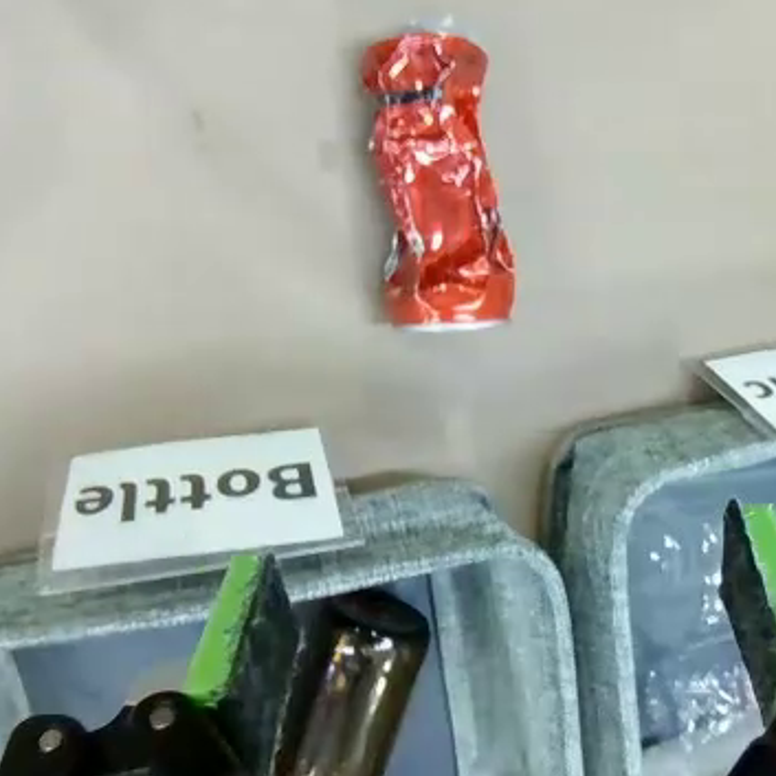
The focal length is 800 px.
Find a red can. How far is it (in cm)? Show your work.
Position in the image: (451, 278)
Endpoints: (423, 32), (454, 328)
Size in pixels = sqrt((454 - 423)**2 + (328 - 32)**2) = 298 px
Physical size ~ 11.9 cm
Depth = focal length * physical size / size in pixels = 800 * 11.9 / 298 = 31.9 cm
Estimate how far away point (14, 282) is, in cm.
29.8
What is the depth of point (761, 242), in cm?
42.0
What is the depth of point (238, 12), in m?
0.318
